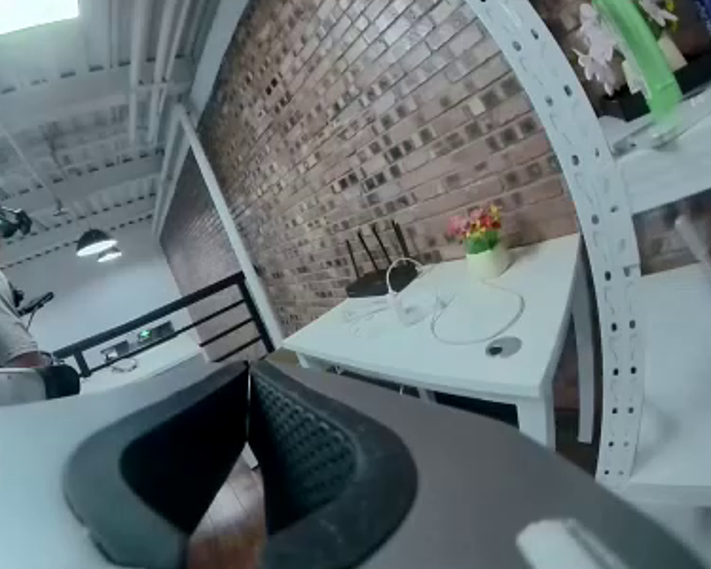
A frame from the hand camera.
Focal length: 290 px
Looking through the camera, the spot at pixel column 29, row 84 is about 790 mm away.
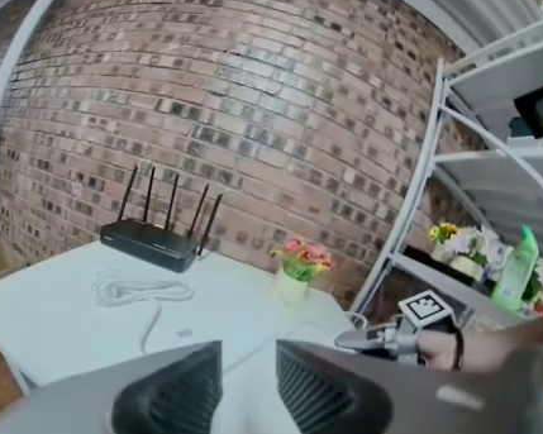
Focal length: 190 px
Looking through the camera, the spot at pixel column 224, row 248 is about 663 mm away.
